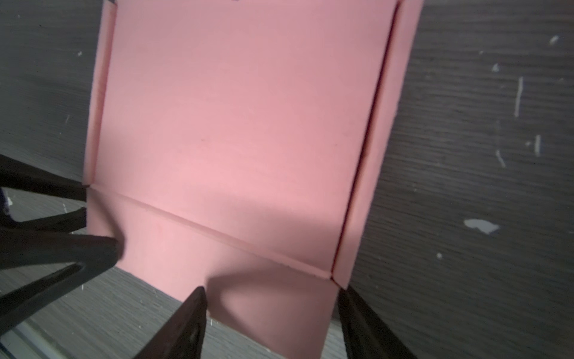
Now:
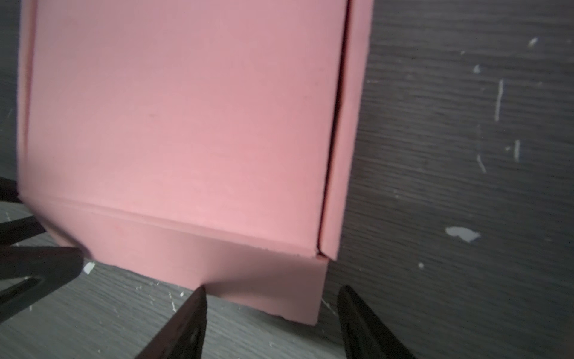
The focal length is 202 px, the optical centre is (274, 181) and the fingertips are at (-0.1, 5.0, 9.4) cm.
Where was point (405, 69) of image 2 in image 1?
[423, 70]
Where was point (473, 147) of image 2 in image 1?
[492, 142]
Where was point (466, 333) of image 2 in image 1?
[485, 322]
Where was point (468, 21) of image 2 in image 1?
[486, 22]
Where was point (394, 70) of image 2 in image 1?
[412, 71]
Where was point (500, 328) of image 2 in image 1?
[521, 318]
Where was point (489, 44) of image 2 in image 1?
[508, 43]
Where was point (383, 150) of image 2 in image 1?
[402, 146]
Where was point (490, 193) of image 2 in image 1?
[510, 187]
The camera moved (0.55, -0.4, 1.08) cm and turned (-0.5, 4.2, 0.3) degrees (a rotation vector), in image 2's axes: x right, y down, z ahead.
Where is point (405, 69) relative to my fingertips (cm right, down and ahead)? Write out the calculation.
Match in image 1: (423, 70)
Lens distortion: small
Without the rotation = (423, 70) rotated by (0.5, -4.2, -0.3) degrees = (401, 72)
Shift in x = 401 − 405 = -4 px, too small to triangulate
Depth by eye ≈ 9.6 cm
Right of the camera ≈ 6.3 cm
Down from the camera ≈ -5.0 cm
From the fingertips = (right, down, depth) − fingertips = (6.3, -5.0, 9.6) − (-0.1, 5.0, 9.4) = (6.4, -10.0, 0.2) cm
Would the fingertips close on that exact spot? no
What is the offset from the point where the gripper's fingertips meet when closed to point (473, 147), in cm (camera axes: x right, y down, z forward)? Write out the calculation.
Match in image 1: (492, 142)
Lens distortion: small
Without the rotation = (492, 142) rotated by (0.5, -4.2, -0.3) degrees = (462, 142)
Shift in x = 462 − 473 = -11 px
Pixels from centre = 462 − 274 = 188 px
Depth = (focal length × move right − pixels from centre × move ahead) / shift = (202 × 0.55 − 188 × 1.08) / (-11) = (111.1 − 203.04) / (-11) = -91.94 / (-11) = 8.4 cm
Right of the camera = (x − centre x) × depth / focal length = (473 − 274) × 8.4 / 202 = 8.3 cm
Down from the camera = (y − centre y) × depth / focal length = (147 − 181) × 8.4 / 202 = -1.4 cm
From the fingertips = (right, down, depth) − fingertips = (8.3, -1.4, 8.4) − (-0.1, 5.0, 9.4) = (8.4, -6.4, -1.0) cm
Would the fingertips close on that exact spot? no
